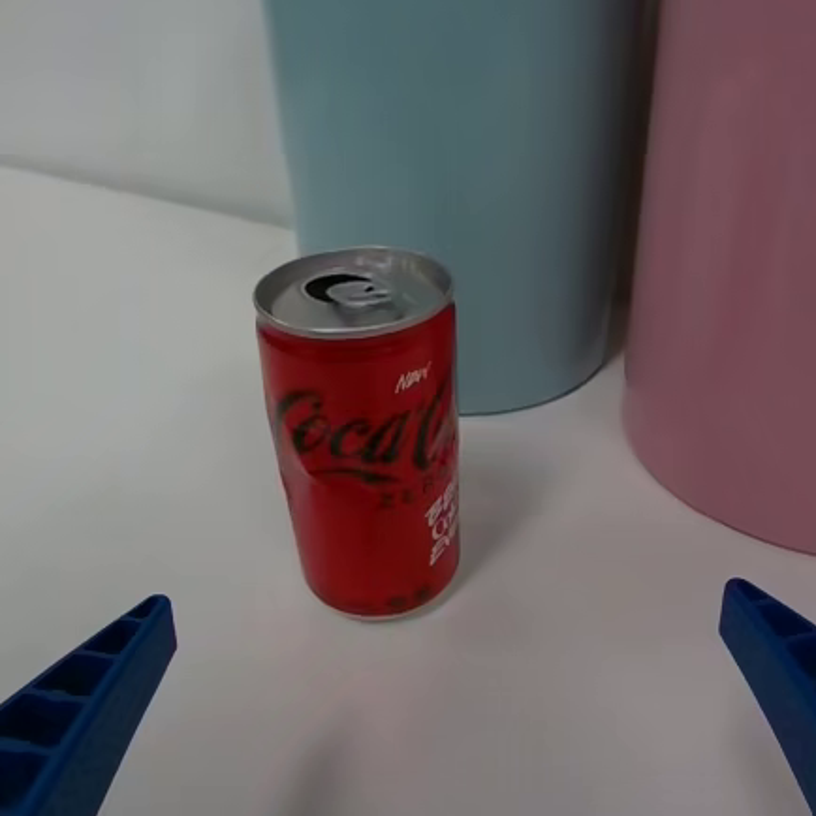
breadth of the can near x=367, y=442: 5.0 centimeters
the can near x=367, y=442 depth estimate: 18.8 centimeters
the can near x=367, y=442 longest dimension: 10.9 centimeters
